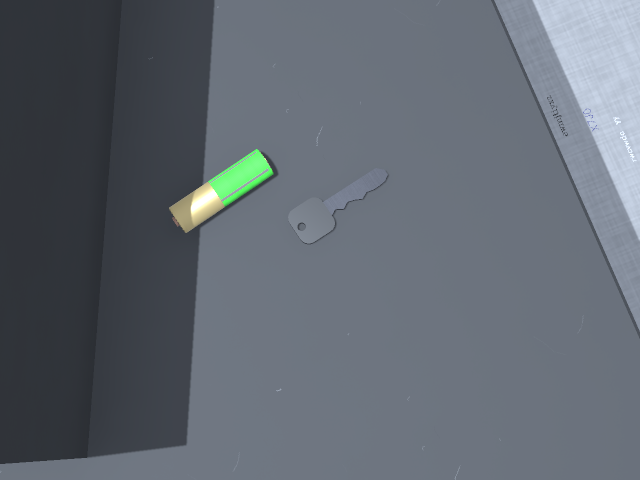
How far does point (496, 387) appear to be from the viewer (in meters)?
0.56

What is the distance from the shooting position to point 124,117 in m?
0.58

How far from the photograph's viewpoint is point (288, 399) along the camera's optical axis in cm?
55.7

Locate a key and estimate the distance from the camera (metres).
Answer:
[324,211], 0.568 metres

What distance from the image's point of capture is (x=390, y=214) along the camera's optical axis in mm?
571

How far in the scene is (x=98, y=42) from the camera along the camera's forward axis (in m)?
0.54

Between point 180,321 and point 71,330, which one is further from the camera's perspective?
point 180,321

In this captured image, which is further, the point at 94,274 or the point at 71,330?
the point at 94,274

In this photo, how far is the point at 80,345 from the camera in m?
0.53

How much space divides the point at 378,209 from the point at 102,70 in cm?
14.3

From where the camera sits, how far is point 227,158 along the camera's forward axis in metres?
0.58

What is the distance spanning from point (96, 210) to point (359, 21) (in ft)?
0.51

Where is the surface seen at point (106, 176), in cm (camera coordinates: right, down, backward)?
(-10.1, -3.0, -57.0)

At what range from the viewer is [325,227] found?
56.7cm

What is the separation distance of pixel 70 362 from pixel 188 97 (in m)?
0.15

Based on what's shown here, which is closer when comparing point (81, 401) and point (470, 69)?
point (81, 401)

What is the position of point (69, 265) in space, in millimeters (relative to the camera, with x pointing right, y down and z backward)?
(-104, 11, -499)

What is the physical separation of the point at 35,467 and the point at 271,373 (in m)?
0.12
